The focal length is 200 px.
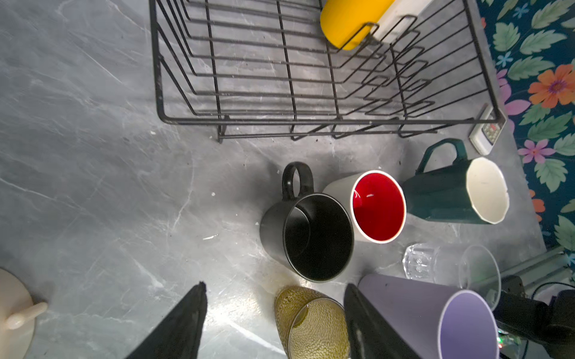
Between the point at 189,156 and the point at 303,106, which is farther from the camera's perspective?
the point at 303,106

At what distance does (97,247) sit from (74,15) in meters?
0.27

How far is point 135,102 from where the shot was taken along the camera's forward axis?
10.03 inches

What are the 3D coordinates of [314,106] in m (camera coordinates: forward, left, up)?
(0.333, -0.063, 0.118)

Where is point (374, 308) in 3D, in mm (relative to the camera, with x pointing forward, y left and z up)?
(79, -39, -46)

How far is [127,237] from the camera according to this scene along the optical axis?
0.23 m

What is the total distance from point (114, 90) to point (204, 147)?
4.83 inches

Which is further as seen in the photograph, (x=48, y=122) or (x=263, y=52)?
(x=263, y=52)

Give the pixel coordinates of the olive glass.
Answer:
(311,326)

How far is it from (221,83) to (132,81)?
11.0cm

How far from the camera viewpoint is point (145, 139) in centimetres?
25.2

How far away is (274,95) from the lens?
0.31 metres

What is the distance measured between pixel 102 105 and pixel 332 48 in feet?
1.18

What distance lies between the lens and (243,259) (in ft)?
0.87

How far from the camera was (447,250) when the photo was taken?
0.29 metres

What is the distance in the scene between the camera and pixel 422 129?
0.41m

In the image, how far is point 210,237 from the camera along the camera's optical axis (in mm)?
258
